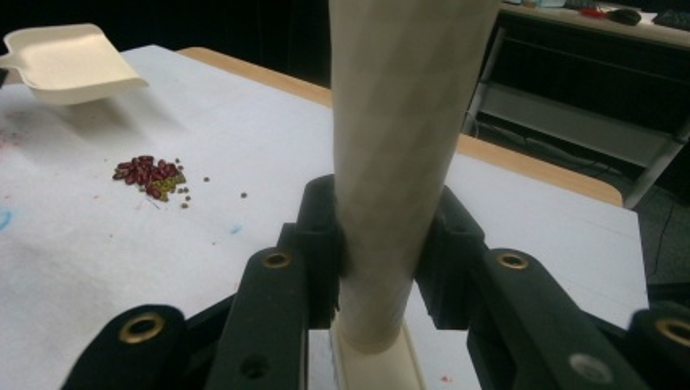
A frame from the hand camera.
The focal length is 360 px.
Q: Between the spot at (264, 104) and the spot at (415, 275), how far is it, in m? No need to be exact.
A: Around 0.46 metres, point to point.
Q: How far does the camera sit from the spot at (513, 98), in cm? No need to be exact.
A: Roughly 155 centimetres.
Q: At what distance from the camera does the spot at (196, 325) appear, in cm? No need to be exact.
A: Maybe 7 centimetres.
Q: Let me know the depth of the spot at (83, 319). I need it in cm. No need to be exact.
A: 24 centimetres from the camera.
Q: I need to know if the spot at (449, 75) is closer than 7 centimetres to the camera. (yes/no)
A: Yes
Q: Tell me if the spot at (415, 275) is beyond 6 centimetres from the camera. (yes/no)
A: Yes
